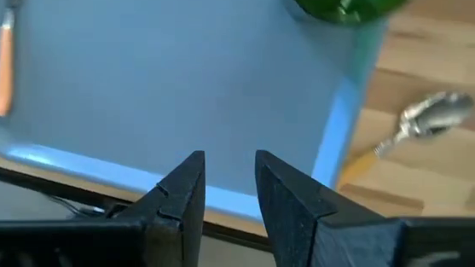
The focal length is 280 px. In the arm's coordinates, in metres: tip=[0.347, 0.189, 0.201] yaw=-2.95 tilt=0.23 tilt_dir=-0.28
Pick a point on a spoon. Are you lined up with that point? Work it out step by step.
Spoon: at (411, 127)
Going straight down, the gripper lands at: (254, 83)
Gap right in the picture ≈ 0.168 m
Gap up in the picture ≈ -0.043 m
Picture right, in the arm's axes = (cos(yaw), sin(yaw)) = (cos(-2.95), sin(-2.95)) = (-0.982, -0.190)
Picture up, in the arm's axes = (-sin(yaw), cos(yaw)) = (0.190, -0.982)
Move = gap right × picture right + gap up × picture up = 0.168 × (-0.982, -0.190) + (-0.043) × (0.190, -0.982) = (-0.173, 0.010) m
Goal = tip + move = (0.347, 0.189) + (-0.173, 0.010) = (0.174, 0.199) m
Distance to move = √((-0.173)² + 0.010²) = 0.173 m
Lined up (within 0.02 m)? 0.173 ≥ 0.02, so no
